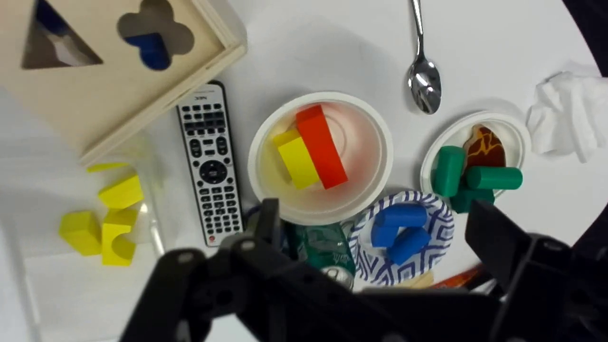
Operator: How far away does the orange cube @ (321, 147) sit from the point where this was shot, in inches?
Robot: Close to 14.9 inches.
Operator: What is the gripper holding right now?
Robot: Nothing that can be seen
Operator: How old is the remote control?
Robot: I can't tell the remote's age from a photo.
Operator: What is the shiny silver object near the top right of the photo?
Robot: A metal spoon
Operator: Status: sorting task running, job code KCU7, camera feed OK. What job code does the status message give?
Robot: KCU7
